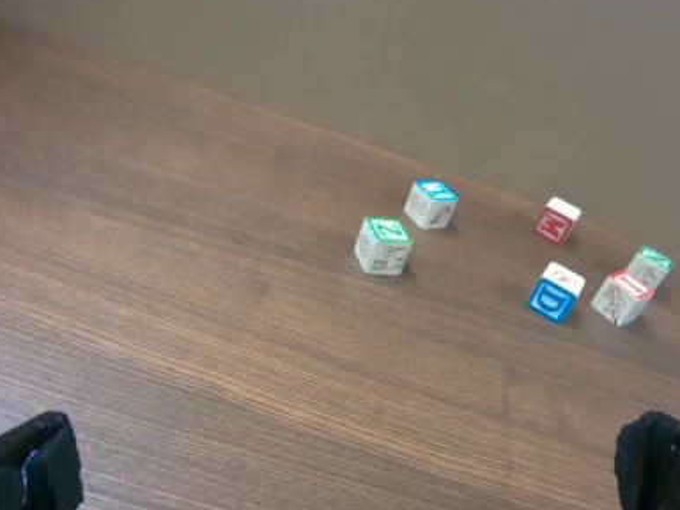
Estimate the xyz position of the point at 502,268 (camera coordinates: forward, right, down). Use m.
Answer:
(0.482, 0.137, 0.011)

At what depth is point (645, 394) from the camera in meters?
0.393

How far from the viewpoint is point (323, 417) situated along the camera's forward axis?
0.309 meters

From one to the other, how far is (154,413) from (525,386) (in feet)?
0.738

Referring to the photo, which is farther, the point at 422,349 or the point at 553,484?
the point at 422,349

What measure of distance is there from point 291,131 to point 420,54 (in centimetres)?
15.3

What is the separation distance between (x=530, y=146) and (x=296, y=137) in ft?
0.796

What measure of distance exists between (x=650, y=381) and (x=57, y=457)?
41.9 cm

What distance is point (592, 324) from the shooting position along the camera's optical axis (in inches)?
17.60

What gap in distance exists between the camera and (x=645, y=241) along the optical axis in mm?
610

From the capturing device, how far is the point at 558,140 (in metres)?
0.580

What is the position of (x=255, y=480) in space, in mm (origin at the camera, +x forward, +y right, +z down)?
(269, -38, 104)

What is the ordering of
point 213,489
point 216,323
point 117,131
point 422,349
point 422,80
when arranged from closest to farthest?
point 213,489 < point 216,323 < point 422,349 < point 117,131 < point 422,80

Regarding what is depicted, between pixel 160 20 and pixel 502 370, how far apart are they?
0.496 m

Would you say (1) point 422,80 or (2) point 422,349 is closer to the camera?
(2) point 422,349

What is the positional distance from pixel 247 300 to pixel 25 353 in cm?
12.5

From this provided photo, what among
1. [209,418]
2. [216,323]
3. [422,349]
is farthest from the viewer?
[422,349]

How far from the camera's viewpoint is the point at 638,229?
24.03 inches

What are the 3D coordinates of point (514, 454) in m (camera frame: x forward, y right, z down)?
(0.319, 0.098, 0.111)

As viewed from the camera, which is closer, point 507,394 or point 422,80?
point 507,394

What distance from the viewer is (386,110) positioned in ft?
1.979

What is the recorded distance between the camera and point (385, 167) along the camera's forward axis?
58.4 centimetres

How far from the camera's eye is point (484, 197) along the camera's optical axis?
0.593 meters
